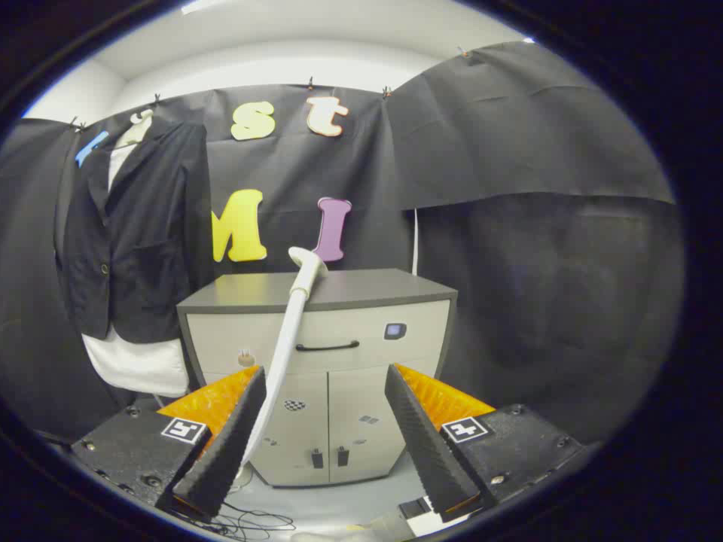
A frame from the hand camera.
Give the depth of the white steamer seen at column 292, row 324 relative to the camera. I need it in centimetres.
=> ~35.6 cm
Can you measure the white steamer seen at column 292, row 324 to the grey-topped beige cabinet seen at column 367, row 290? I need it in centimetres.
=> ~19.2 cm
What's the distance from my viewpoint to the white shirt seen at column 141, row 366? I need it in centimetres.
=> ~34.3 cm
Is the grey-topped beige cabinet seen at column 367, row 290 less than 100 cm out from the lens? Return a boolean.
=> true
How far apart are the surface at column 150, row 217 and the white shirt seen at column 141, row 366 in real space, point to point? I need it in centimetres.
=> ~38.0 cm
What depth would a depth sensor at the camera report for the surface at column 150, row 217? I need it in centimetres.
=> ~35.3 cm
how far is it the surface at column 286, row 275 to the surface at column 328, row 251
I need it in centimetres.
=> ~39.2 cm
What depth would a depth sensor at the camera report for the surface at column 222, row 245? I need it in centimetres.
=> ~79.0 cm
